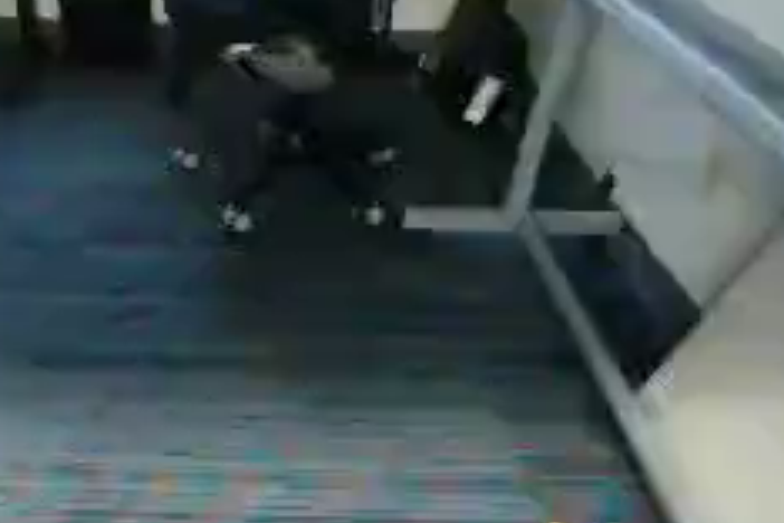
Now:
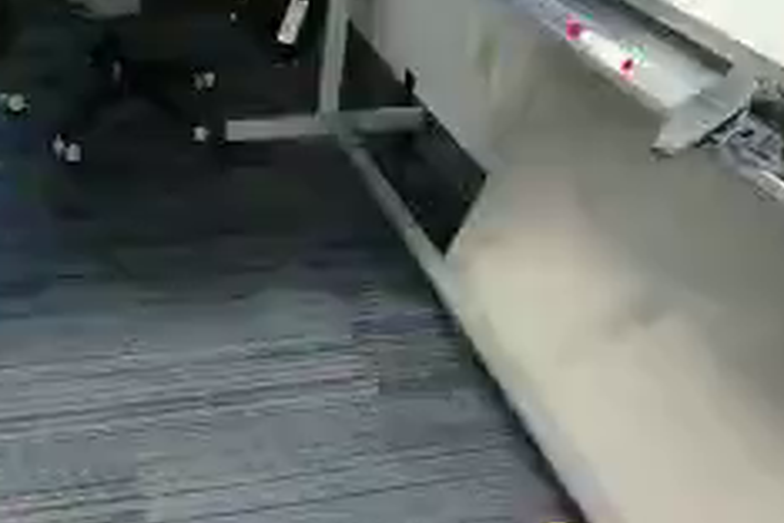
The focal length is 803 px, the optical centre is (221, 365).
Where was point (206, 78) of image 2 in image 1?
[386, 155]
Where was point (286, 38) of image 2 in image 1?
[474, 117]
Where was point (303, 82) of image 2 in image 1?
[492, 172]
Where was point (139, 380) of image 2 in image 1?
[287, 489]
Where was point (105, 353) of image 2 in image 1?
[255, 453]
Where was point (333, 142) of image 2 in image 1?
[518, 242]
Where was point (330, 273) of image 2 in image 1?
[502, 392]
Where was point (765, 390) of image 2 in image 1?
out of view
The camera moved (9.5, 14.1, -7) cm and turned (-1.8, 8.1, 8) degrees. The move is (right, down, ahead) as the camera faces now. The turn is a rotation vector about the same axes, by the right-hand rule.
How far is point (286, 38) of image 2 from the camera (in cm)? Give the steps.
Same point in image 1: (474, 117)
Lens distortion: small
With the camera's turn undone = (474, 117) rotated by (1.8, -8.1, -8) degrees = (319, 73)
Parallax in y = 73 - 38 = 35 px
Pixels from centre = 73 - 365 = -292 px
Depth = (focal length × move down - pixels from centre × move ahead) / parallax = (803 × 14.1 - (-292) × (-7)) / 35 = (11322.3 - 2044) / 35 = 9278.3 / 35 = 265.1 cm
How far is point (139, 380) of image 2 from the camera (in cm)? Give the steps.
Same point in image 1: (287, 489)
Lens distortion: small
With the camera's turn undone = (287, 489) rotated by (1.8, -8.1, -8) degrees = (188, 461)
Parallax in y = 461 - 380 = 81 px
Pixels from centre = 461 - 365 = 96 px
Depth = (focal length × move down - pixels from centre × move ahead) / parallax = (803 × 14.1 - 96 × (-7)) / 81 = (11322.3 - (-672)) / 81 = 11994.3 / 81 = 148.1 cm
